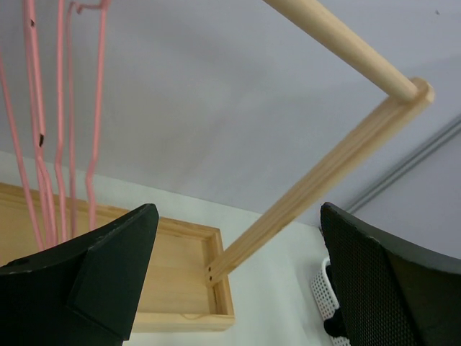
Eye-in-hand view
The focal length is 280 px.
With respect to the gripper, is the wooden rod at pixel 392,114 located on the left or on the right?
Right
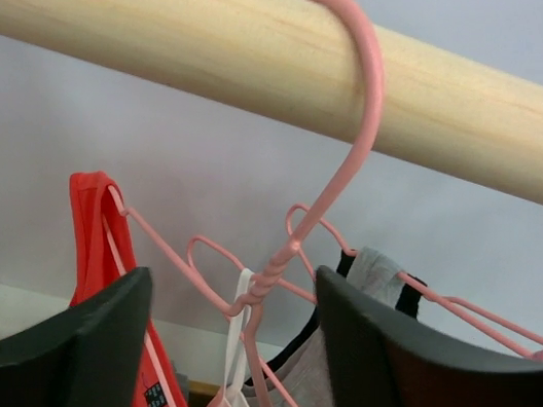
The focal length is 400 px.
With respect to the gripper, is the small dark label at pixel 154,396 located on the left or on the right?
Left
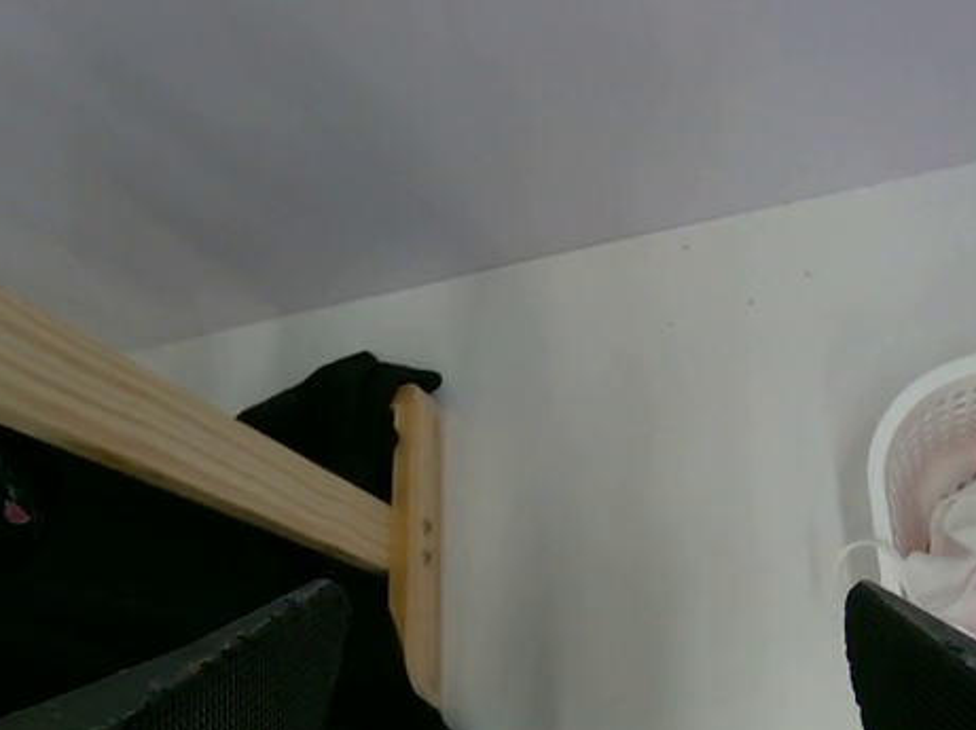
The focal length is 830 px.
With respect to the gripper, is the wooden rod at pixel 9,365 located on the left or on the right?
Left
